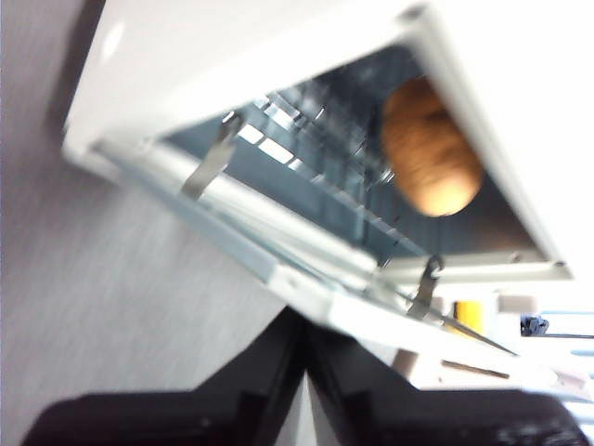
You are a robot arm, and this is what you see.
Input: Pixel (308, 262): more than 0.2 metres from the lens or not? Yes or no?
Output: yes
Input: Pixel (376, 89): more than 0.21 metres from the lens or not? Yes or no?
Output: yes
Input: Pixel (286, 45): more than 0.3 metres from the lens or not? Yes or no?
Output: no
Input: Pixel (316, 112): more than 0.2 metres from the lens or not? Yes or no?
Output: yes
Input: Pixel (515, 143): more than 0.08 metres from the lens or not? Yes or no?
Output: yes
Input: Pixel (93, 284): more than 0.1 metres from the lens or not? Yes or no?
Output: yes
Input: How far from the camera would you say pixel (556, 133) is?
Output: Roughly 0.161 metres from the viewpoint.
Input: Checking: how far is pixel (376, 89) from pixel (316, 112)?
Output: My estimate is 0.064 metres.
